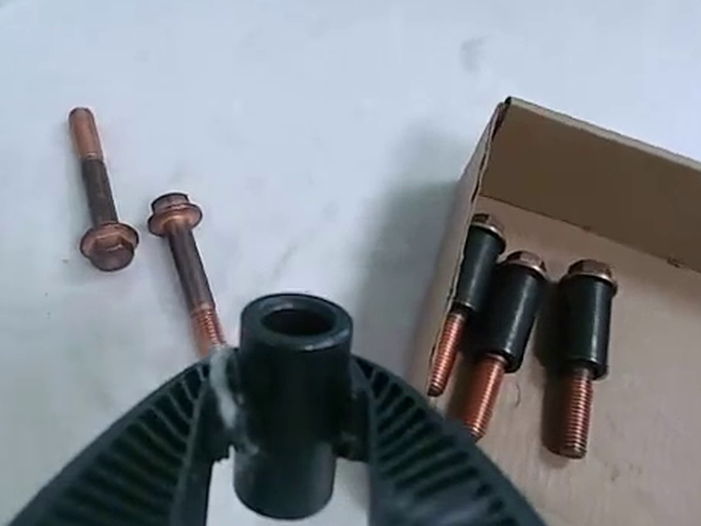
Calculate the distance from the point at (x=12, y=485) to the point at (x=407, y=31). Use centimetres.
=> approx 25.6 centimeters
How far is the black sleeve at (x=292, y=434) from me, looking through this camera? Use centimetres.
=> Maybe 11.9 centimeters.
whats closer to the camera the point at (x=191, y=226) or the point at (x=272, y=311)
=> The point at (x=272, y=311), I think.
